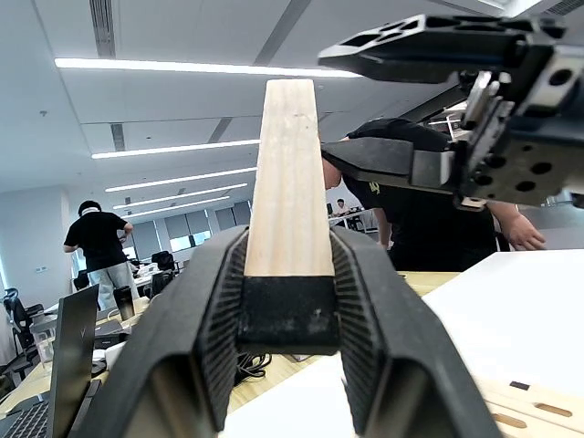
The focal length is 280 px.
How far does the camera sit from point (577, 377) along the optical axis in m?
0.320

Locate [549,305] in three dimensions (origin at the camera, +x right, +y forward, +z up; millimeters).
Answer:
(469, 497, -143)

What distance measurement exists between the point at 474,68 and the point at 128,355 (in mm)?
150

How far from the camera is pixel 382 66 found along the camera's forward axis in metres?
0.124

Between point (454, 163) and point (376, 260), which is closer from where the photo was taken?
point (376, 260)

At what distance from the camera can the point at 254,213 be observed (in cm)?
9.7

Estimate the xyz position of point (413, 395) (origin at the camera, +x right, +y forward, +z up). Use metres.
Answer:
(0.019, 0.043, -0.027)

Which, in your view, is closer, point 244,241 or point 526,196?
point 244,241

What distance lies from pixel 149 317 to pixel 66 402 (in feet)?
1.918

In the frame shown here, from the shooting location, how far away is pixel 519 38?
10.2cm

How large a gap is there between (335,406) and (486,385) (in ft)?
0.630

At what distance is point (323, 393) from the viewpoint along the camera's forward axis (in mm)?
420

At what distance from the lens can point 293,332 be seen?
0.071m

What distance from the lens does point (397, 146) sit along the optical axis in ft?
0.538

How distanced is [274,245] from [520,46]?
0.115m

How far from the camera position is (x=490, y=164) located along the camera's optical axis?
0.377ft

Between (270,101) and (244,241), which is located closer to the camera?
(244,241)

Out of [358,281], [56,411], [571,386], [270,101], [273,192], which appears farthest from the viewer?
[56,411]

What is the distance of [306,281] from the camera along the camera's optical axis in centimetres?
8.0

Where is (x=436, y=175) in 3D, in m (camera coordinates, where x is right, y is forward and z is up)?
(0.083, 0.156, 0.028)

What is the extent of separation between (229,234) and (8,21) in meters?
2.970

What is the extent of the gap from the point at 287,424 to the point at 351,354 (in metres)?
0.398

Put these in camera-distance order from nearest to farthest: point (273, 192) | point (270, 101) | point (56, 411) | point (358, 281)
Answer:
point (358, 281) → point (273, 192) → point (270, 101) → point (56, 411)
